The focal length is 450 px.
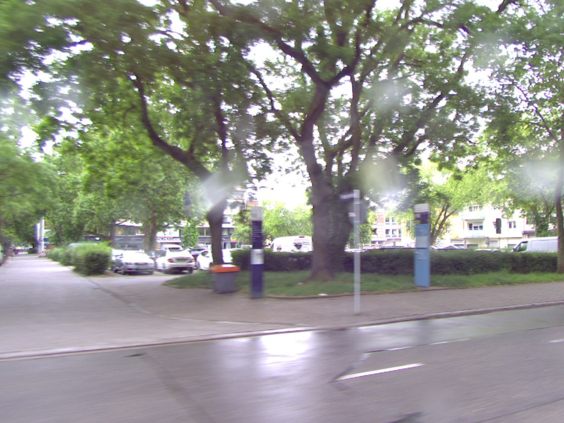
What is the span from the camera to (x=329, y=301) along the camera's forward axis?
11.5m

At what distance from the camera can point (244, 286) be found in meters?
14.5

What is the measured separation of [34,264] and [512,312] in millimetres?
36573

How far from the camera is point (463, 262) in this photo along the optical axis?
19352 mm

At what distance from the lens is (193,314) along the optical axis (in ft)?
33.0

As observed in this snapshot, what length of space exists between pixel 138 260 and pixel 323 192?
49.7 feet

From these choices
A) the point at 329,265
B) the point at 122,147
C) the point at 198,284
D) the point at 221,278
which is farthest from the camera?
the point at 122,147

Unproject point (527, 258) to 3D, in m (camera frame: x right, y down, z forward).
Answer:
(12.48, 2.30, 21.92)

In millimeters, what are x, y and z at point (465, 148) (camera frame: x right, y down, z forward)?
(12447, -4121, 29832)

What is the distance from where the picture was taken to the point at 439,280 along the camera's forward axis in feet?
50.8

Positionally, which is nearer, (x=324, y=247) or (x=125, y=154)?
(x=324, y=247)

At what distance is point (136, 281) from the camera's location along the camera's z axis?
19201mm

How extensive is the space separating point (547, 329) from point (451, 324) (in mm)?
1681

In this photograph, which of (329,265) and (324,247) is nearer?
(324,247)

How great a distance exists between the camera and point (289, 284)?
13806mm

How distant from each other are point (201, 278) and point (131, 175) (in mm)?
12394

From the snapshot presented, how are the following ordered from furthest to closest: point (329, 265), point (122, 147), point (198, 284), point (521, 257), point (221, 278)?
point (122, 147), point (521, 257), point (329, 265), point (198, 284), point (221, 278)

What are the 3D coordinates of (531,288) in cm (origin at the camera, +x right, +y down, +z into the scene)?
(822, 242, 1415)

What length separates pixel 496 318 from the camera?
9.24 meters

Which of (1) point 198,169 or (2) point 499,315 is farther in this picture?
(1) point 198,169

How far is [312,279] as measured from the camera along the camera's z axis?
1400 centimetres

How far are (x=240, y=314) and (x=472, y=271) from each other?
11343 mm

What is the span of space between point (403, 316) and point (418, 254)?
6011mm
